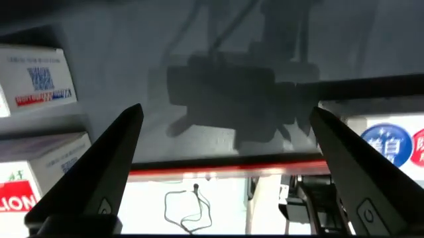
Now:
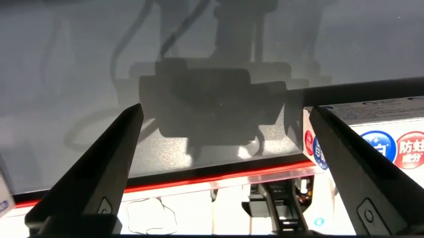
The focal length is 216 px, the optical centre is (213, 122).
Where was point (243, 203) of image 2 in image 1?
[280, 205]
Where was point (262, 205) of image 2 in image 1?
[300, 210]
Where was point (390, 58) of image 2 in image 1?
out of view
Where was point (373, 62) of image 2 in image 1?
out of view
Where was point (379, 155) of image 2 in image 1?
on the gripper
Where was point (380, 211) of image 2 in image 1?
on the gripper
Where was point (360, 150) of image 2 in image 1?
on the gripper
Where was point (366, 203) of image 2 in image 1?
on the gripper
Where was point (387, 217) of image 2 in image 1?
on the gripper
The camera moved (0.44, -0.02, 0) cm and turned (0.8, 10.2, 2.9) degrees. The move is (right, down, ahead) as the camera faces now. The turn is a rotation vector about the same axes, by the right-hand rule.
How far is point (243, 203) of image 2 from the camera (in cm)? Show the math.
In image 1: (280, 205)
Lens distortion: small
Corrected for the turn = (280, 205) rotated by (-0.8, -10.2, -2.9) degrees = (244, 203)
Parallax in x = 244 - 243 = 1 px, too small to triangulate
Depth by eye: about 97.8 cm
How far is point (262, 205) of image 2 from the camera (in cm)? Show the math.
In image 1: (300, 210)
Lens distortion: small
Corrected for the turn = (300, 210) rotated by (-0.8, -10.2, -2.9) degrees = (262, 205)
Parallax in x = 262 - 262 = 0 px, too small to triangulate
Depth by eye: about 100.5 cm
